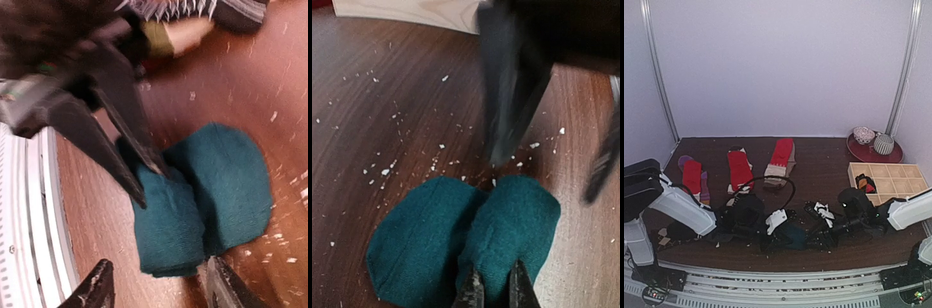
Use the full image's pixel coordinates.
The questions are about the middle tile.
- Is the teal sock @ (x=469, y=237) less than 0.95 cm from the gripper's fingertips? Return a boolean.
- False
